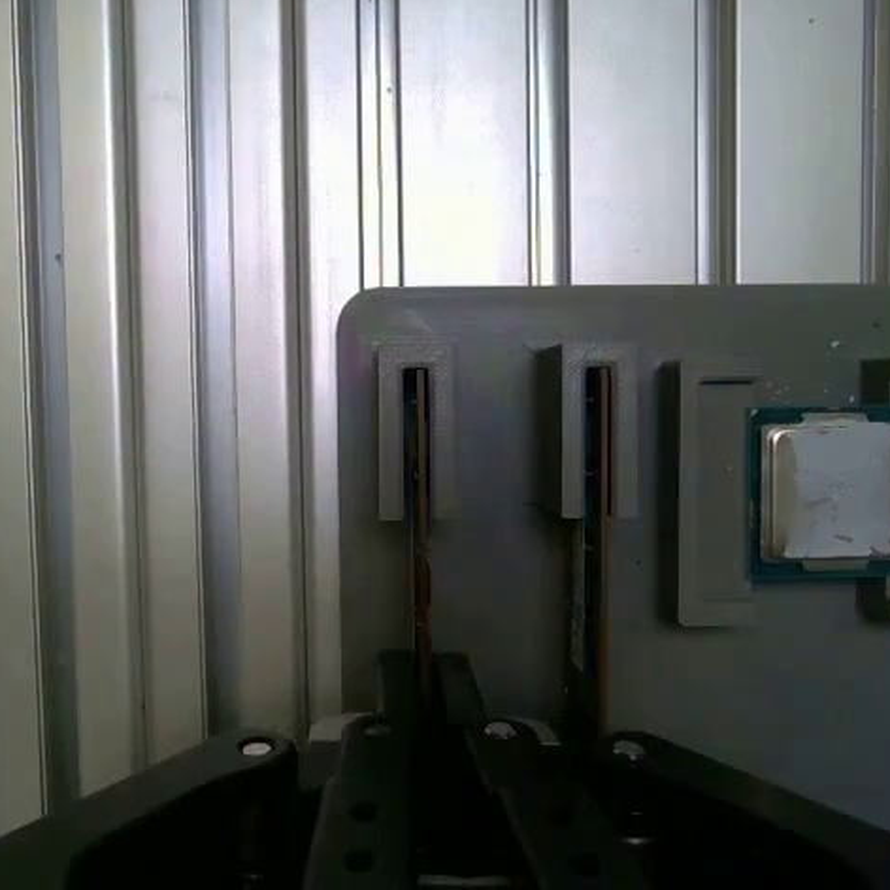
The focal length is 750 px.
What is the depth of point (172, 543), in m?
0.177
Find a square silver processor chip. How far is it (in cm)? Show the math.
Position in the image: (834, 466)
Edges: (835, 413), (835, 566)
Span in pixels = 566 - 413 = 153 px
Real span ≈ 3.3 cm
Distance from the camera = focal length × real span / span in pixels = 750 × 3.3 / 153 = 16.2 cm
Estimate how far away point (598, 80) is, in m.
0.171
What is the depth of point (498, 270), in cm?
17.3
